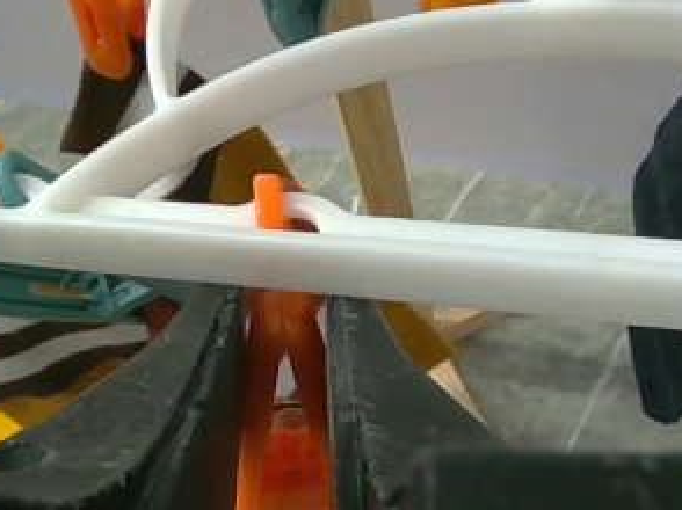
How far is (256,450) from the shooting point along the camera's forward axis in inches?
5.54

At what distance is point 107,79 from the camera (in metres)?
0.23

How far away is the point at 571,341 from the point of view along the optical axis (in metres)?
0.61

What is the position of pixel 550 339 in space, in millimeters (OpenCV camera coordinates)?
(139, 55, 617)

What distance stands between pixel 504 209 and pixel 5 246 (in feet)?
1.83

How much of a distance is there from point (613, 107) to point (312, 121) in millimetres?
233

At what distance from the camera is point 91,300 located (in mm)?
180

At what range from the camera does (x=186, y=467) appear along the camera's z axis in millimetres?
80

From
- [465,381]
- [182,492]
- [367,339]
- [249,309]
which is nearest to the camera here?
[182,492]

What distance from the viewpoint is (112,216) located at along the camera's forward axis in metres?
0.14

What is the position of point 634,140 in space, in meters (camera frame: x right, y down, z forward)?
(0.200, -0.079, 0.621)

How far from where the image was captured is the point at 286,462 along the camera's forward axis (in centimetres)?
15.0

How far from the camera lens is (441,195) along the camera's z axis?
0.69 m

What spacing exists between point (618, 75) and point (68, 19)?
41.6cm

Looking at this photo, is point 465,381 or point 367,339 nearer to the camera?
point 367,339

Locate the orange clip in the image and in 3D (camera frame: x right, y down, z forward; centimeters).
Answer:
(284, 436), at (-0.9, 2.9, 14.8)

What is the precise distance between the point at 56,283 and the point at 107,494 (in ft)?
0.40

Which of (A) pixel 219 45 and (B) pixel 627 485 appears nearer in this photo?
(B) pixel 627 485
